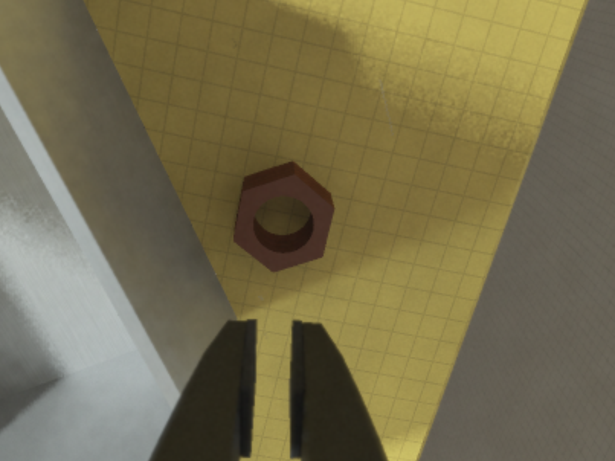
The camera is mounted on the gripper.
How far are pixel (412, 80) and the nut at (290, 243) from each other? Give it in millimetres. Roughly is fine. Just the number.
57
Depth estimate for pixel (412, 80), please. Give it in millimetres. Roughly is fine. Just the number.
200
What's the distance to the nut at (290, 243) from the camera position? Give it in millimetres. Roughly is fine. Just the number.
207
What depth does the camera see pixel (37, 238) at? Give it in millimetres. Roughly is fine. Just the number.
207
